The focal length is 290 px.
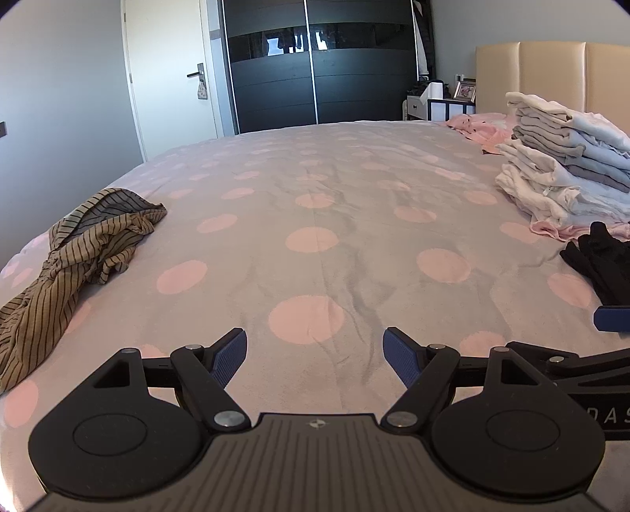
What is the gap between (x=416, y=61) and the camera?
6.487 feet

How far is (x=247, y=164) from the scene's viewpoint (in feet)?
2.74

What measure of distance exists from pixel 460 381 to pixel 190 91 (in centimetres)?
275.0

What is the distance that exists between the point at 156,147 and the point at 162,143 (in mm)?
73

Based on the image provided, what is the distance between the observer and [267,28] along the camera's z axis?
6.026ft

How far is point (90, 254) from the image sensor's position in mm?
328

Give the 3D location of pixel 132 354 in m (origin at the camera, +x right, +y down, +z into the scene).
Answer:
(-0.061, 0.030, 0.081)

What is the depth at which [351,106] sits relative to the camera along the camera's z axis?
223.1 cm

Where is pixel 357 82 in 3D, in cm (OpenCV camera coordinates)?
(33.7, -150.6, 211.7)

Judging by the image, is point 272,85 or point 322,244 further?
point 272,85

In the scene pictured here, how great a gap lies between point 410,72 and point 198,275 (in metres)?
2.54

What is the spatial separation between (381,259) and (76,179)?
7.117 ft

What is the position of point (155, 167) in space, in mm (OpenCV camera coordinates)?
(-694, -410, 1080)

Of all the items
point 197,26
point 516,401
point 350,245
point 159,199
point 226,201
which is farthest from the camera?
point 197,26

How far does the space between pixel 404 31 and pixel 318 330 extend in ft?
8.78

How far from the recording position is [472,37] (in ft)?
4.41

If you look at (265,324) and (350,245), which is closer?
(265,324)

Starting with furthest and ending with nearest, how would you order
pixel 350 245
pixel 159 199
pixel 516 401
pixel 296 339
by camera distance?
pixel 159 199 > pixel 350 245 > pixel 296 339 > pixel 516 401

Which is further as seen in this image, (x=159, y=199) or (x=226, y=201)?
(x=159, y=199)

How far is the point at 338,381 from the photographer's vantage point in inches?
8.60

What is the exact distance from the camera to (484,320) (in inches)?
9.90

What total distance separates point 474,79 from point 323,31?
126.9cm

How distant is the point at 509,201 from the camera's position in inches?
19.13
